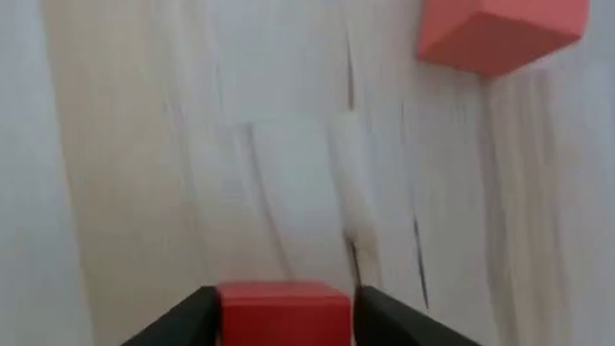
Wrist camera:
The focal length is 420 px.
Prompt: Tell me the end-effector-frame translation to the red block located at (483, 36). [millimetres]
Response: I'd say 52 millimeters right, 66 millimeters up and 27 millimeters forward.

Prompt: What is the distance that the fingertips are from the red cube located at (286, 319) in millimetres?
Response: The gap is 14 millimeters.

